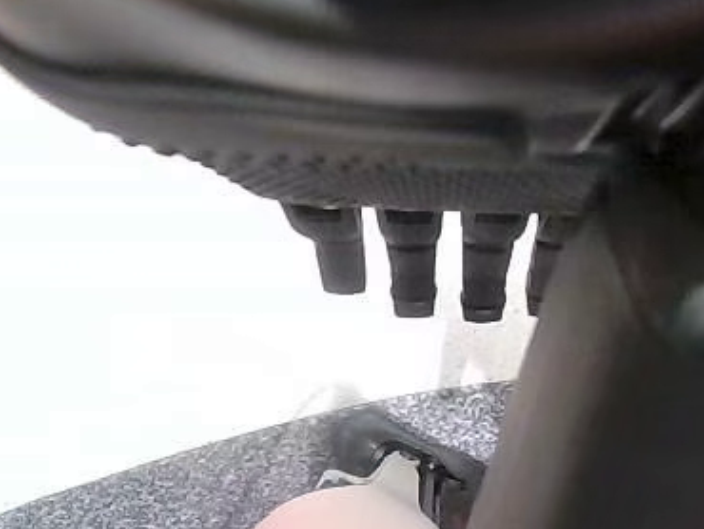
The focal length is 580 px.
> If you measured from the camera, would pixel (117, 470) or pixel (566, 177) be closer?
Pixel (566, 177)
> Let me know the depth of pixel (467, 172).
69 mm
> Say how far pixel (117, 385) is from pixel (370, 330).
223 mm
> Pixel (408, 164) and pixel (168, 335): which one is nearer to the camera?
Pixel (408, 164)
> Give me the range from the camera to pixel (370, 330).
515 mm
> Are the camera and pixel (117, 385) separated by more than 400 mm? Yes or no?
Yes
> Between pixel (467, 172) and pixel (408, 164), how far is it?
7 mm
